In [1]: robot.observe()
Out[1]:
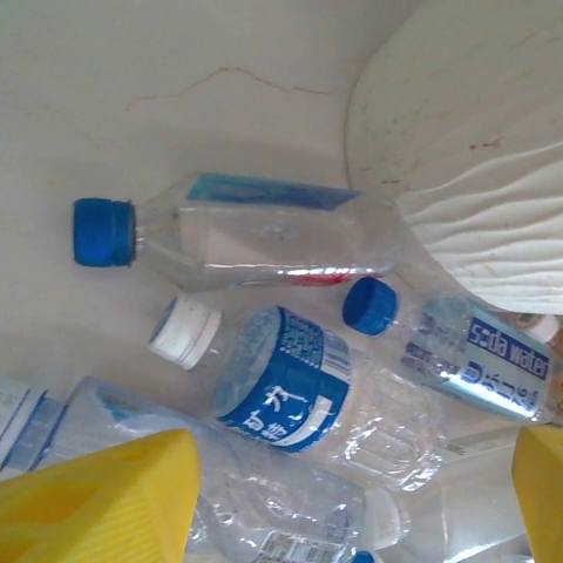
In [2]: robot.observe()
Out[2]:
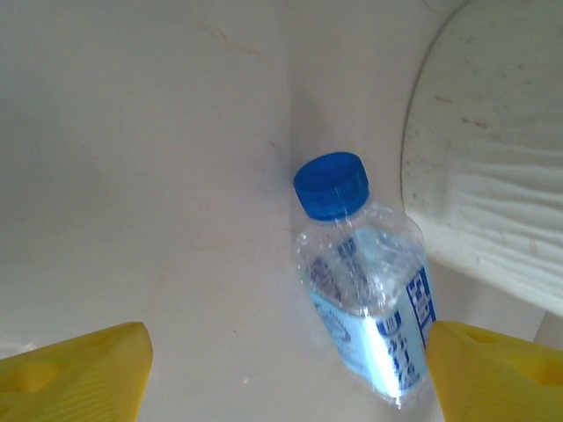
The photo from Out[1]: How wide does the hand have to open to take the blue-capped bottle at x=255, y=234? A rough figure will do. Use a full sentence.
From the image, the width of the blue-capped bottle at x=255, y=234 is estimated at 2 in.
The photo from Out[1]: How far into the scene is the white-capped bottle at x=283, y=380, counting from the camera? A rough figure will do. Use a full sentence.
Along the camera's viewing axis, the white-capped bottle at x=283, y=380 is 8 in out.
